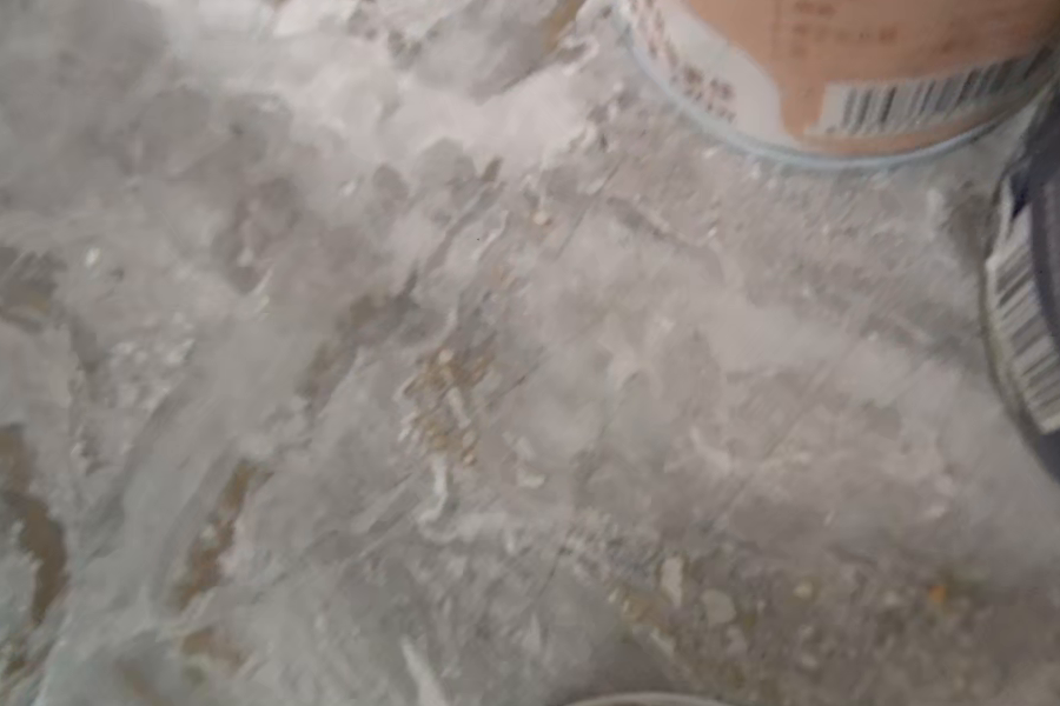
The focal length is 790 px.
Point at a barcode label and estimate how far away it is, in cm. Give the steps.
Position in the image: (866, 107)
Edges: (820, 115), (1029, 82)
Size in pixels = √((1029 − 820)² + (115 − 82)²) = 212 px
Physical size ≈ 2.9 cm
Depth = focal length × physical size / size in pixels = 790 × 2.9 / 212 = 10.8 cm
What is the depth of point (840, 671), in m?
0.107
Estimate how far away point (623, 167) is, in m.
0.120
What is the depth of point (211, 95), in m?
0.130
